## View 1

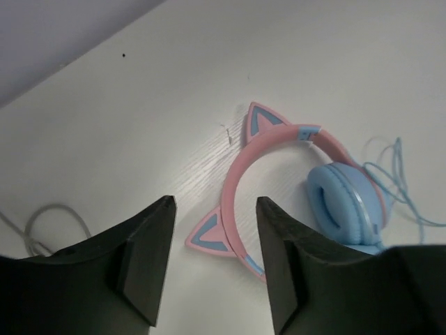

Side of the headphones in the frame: right.
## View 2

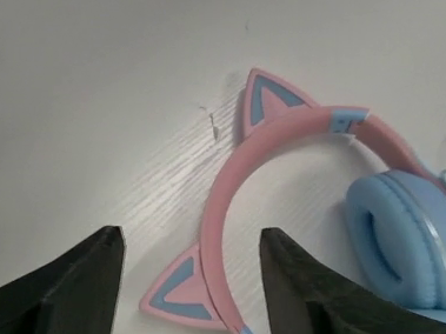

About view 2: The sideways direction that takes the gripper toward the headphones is right.
